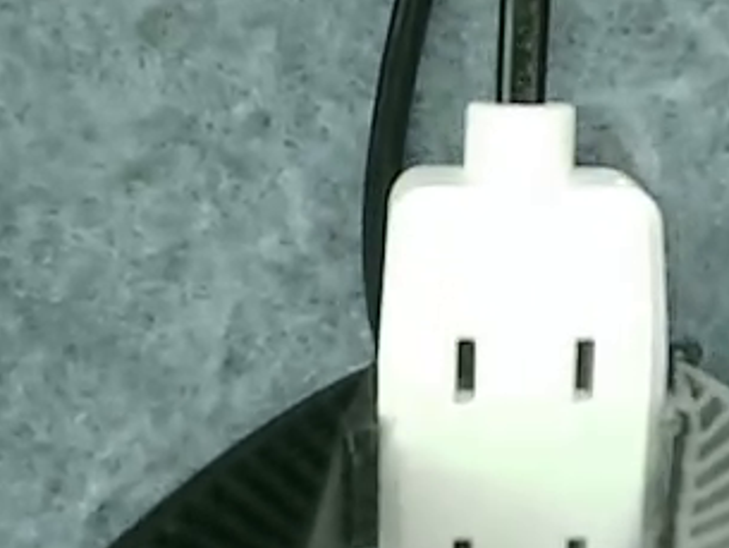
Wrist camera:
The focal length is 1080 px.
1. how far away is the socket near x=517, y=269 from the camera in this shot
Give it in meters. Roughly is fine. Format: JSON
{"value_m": 0.11}
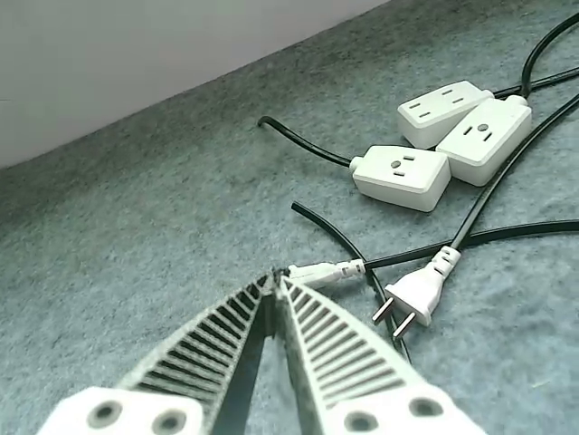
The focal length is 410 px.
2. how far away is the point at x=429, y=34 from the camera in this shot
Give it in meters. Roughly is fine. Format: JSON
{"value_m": 0.33}
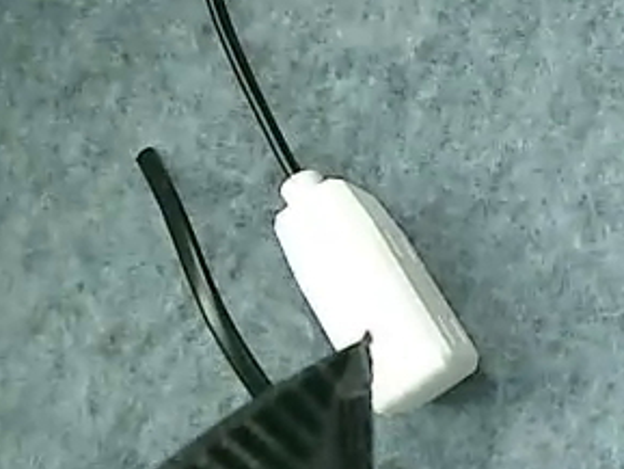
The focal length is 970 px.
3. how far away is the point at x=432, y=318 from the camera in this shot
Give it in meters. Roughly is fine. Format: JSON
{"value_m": 0.20}
